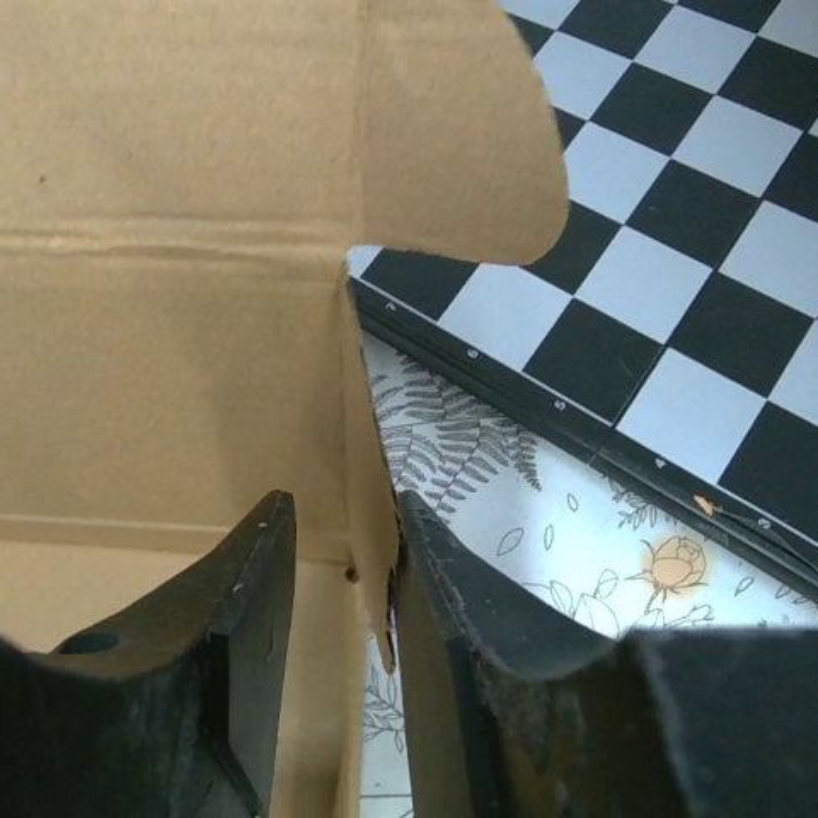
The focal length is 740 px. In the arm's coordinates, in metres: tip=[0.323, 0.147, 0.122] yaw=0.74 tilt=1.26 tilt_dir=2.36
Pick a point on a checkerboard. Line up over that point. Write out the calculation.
Checkerboard: at (766, 345)
Going straight down, the gripper lands at: (387, 584)
Offset right in the picture: about 0.131 m
Offset up in the picture: about 0.077 m
Picture right, in the arm's axes = (cos(yaw), sin(yaw)) = (cos(0.74), sin(0.74)) = (0.738, 0.674)
Picture up, in the arm's axes = (-sin(yaw), cos(yaw)) = (-0.674, 0.738)
Move = offset right * picture right + offset up * picture up = 0.131 * (0.738, 0.674) + 0.077 * (-0.674, 0.738) = (0.045, 0.145) m
Goal = tip + move = (0.323, 0.147) + (0.045, 0.145) = (0.368, 0.292) m
Distance to move = sqrt(0.045^2 + 0.145^2) = 0.152 m
Lined up to begin with (within 0.02 m)? 0.152 >= 0.02, so no
